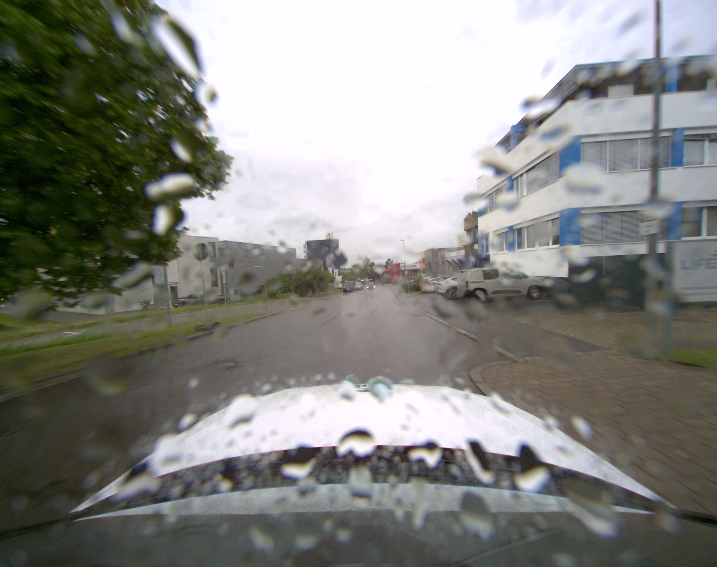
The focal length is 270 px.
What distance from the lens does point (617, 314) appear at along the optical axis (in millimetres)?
8451

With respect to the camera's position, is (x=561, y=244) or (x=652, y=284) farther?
(x=561, y=244)

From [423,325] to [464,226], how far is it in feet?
90.1

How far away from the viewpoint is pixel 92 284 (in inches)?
222

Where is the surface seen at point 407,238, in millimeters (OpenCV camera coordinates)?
(6798, -6614, 41140)

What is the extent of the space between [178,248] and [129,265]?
3.98ft

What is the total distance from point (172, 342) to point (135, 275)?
6.17 ft

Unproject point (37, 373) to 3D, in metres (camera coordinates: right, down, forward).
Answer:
(-5.61, 1.56, 4.62)

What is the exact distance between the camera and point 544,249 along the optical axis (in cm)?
1424

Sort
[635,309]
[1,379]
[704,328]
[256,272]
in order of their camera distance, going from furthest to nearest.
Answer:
[256,272], [635,309], [704,328], [1,379]

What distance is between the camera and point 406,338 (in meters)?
7.13

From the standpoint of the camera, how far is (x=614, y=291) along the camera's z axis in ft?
33.7

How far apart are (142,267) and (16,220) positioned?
2982 mm

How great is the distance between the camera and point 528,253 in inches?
621

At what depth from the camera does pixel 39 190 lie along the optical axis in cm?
407

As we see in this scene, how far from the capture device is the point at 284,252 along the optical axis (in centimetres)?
5190

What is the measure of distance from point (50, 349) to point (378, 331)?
29.2 feet

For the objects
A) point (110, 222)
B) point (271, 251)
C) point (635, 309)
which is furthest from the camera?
point (271, 251)

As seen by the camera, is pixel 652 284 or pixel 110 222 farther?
pixel 110 222

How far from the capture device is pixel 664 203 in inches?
484

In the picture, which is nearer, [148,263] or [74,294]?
[74,294]

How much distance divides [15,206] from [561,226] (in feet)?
55.6

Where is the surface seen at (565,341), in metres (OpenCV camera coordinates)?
(4.35, 1.27, 5.78)
